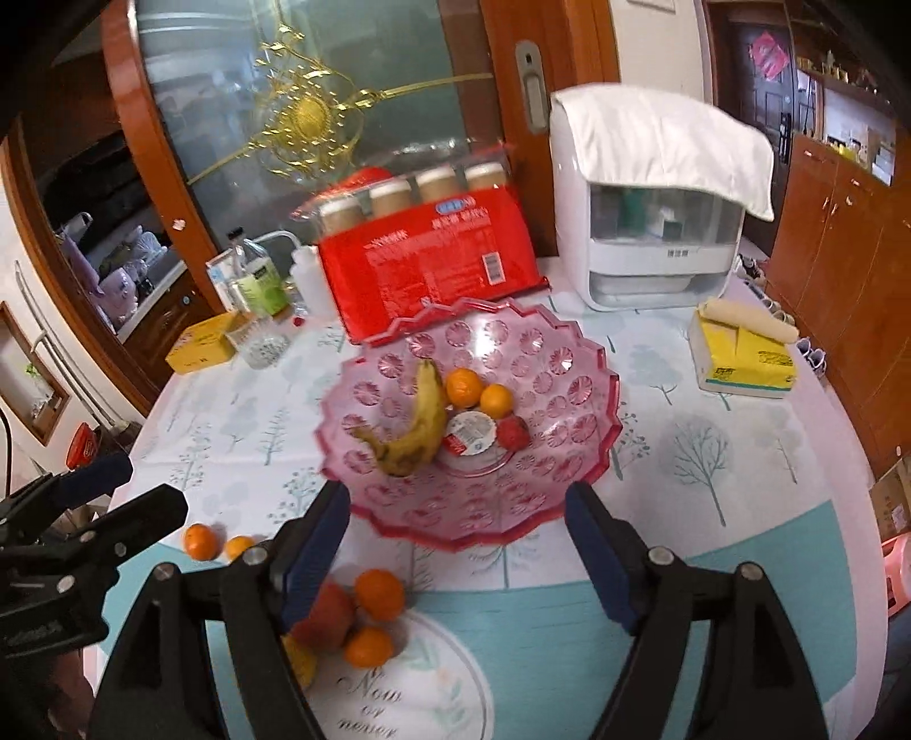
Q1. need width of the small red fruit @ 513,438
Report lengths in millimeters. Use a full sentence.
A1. The small red fruit @ 513,438 is roughly 31 mm across.

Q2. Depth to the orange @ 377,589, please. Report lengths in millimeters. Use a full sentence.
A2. Along the camera's viewing axis, the orange @ 377,589 is 227 mm out.

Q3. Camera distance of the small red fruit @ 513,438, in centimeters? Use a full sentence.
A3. The small red fruit @ 513,438 sits 30.9 cm from the camera.

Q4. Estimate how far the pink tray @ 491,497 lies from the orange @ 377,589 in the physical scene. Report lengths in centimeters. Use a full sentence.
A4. The Euclidean distance from the orange @ 377,589 to the pink tray @ 491,497 measures 12.1 cm.

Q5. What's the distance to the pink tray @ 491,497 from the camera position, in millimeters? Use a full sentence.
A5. Along the camera's viewing axis, the pink tray @ 491,497 is 283 mm out.

